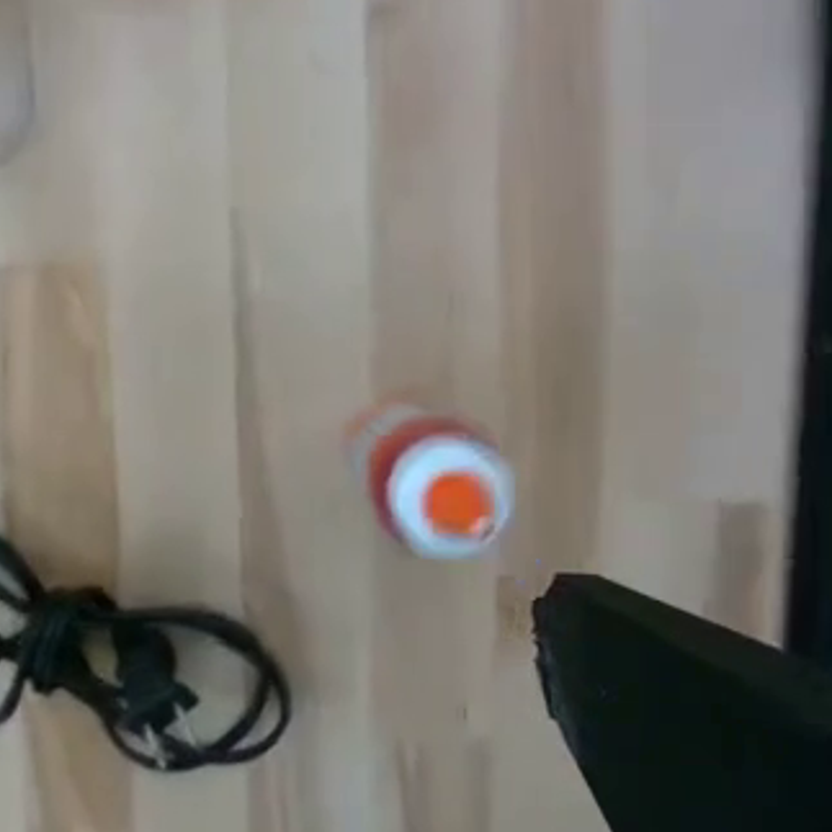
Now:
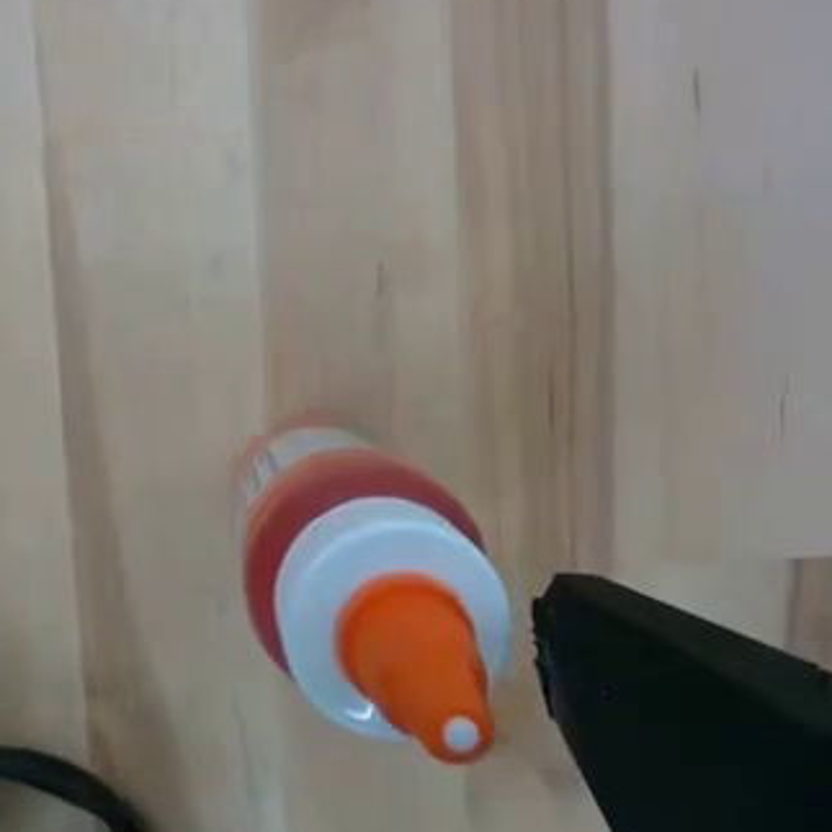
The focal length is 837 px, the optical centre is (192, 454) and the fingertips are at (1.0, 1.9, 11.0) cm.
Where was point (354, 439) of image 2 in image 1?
[429, 411]
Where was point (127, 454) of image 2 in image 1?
[277, 418]
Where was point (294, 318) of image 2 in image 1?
[392, 331]
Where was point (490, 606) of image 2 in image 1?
[508, 502]
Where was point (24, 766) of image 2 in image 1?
[202, 617]
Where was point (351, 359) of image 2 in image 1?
[429, 359]
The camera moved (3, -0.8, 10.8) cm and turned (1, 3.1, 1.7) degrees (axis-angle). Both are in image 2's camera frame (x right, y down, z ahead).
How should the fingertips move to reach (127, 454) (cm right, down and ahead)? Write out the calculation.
Same point in image 1: (277, 418)
Lens distortion: small
With the camera's turn undone = (277, 418) rotated by (-1, -3.1, -1.7) degrees = (231, 431)
Shift in x = 231 - 127 = 104 px
Pixels from centre = 231 - 192 = 39 px
Depth = (focal length * move right - pixels from centre * move ahead) / shift = (837 * 3 - 39 * 10.8) / 104 = (2511 - 421.2) / 104 = 2089.8 / 104 = 20.1 cm
Right of the camera = (x - centre x) * depth / focal length = (127 - 192) * 20.1 / 837 = -1.6 cm
Down from the camera = (y - centre y) * depth / focal length = (454 - 454) * 20.1 / 837 = 0.0 cm
From the fingertips = (right, down, depth) - fingertips = (-1.6, 0.0, 20.1) - (1.0, 1.9, 11.0) = (-2.6, -1.9, 9.1) cm
Would the fingertips close on that exact spot? no
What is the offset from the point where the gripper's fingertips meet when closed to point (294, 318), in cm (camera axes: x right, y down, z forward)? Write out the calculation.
Same point in image 1: (392, 331)
Lens distortion: small
With the camera's turn undone = (392, 331) rotated by (-1, -3.1, -1.7) degrees = (341, 342)
Shift in x = 341 - 294 = 47 px
Pixels from centre = 341 - 192 = 149 px
Depth = (focal length * move right - pixels from centre * move ahead) / shift = (837 * 3 - 149 * 10.8) / 47 = (2511 - 1609.2) / 47 = 901.8 / 47 = 19.2 cm
Right of the camera = (x - centre x) * depth / focal length = (294 - 192) * 19.2 / 837 = 2.3 cm
Down from the camera = (y - centre y) * depth / focal length = (318 - 454) * 19.2 / 837 = -3.1 cm
From the fingertips = (right, down, depth) - fingertips = (2.3, -3.1, 19.2) - (1.0, 1.9, 11.0) = (1.3, -5.0, 8.2) cm
Would the fingertips close on that exact spot? no
